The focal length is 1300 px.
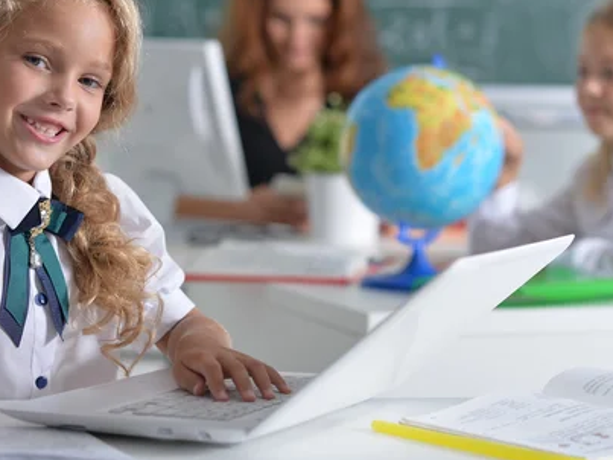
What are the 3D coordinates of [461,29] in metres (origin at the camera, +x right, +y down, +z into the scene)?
(0.59, -0.76, 4.95)

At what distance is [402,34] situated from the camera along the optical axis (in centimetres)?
493

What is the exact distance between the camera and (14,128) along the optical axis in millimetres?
1330

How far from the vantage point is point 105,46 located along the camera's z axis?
1376 millimetres

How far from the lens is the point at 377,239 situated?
3.15 m

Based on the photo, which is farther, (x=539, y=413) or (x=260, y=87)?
(x=260, y=87)

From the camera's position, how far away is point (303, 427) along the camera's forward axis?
117cm

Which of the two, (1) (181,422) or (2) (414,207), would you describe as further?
(2) (414,207)

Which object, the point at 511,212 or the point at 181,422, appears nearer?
the point at 181,422

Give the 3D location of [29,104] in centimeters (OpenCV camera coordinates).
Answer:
(-28, -13, 132)

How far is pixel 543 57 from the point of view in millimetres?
4971

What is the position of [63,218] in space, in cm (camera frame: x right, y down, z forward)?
(-26, -1, 139)

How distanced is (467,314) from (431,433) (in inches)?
4.9

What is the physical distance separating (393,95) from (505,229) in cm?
79

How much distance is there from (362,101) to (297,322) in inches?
16.2

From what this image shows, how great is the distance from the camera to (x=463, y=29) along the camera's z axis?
4950 millimetres

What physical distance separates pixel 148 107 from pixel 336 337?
3.42ft

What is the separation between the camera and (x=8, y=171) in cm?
139

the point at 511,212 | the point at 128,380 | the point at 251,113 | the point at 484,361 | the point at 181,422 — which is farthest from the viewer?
the point at 251,113

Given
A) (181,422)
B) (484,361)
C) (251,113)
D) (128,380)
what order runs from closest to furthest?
(181,422), (128,380), (484,361), (251,113)

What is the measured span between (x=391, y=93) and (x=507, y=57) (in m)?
2.79

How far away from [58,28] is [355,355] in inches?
20.3

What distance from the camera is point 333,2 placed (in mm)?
3899
